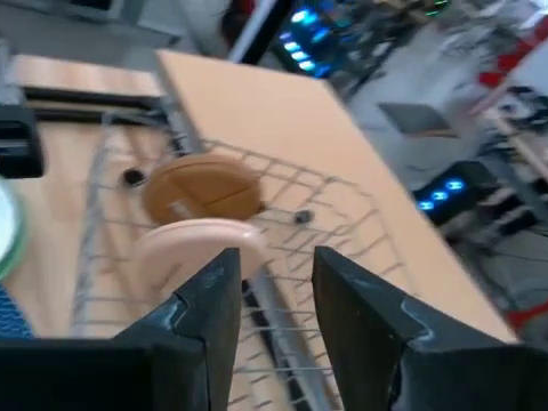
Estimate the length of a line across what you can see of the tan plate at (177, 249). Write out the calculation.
Physical size ≈ 16.0 cm
Opposite edges: (136, 265), (265, 240)
Apparent size = √((265 − 136)² + (265 − 240)²) = 131 px
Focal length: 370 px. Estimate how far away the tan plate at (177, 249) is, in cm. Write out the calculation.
Distance = focal length × physical size ÷ apparent size = 370 × 16.0 ÷ 131 = 45.2 cm
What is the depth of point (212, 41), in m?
2.729
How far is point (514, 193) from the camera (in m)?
2.477
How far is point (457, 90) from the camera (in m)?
4.932
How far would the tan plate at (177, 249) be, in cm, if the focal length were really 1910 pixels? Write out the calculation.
Distance = focal length × physical size ÷ apparent size = 1910 × 16.0 ÷ 131 = 233.3 cm
